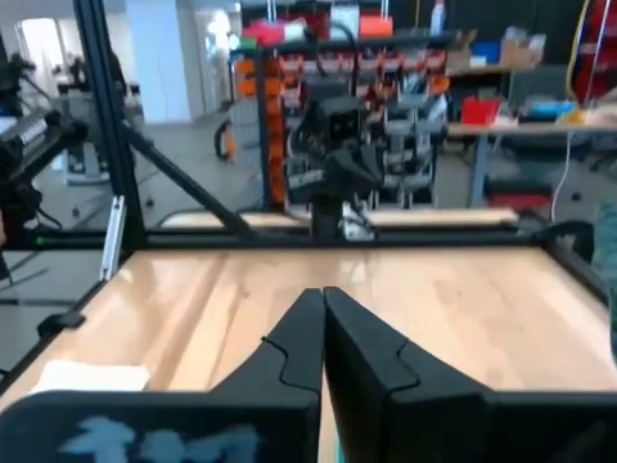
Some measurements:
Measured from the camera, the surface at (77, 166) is 3.2 meters away.
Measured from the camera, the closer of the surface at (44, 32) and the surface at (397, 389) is the surface at (397, 389).
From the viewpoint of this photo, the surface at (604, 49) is 3.5 meters away.
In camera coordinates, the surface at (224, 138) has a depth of 4.6 meters.
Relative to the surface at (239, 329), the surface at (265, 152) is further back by 2.1 meters.
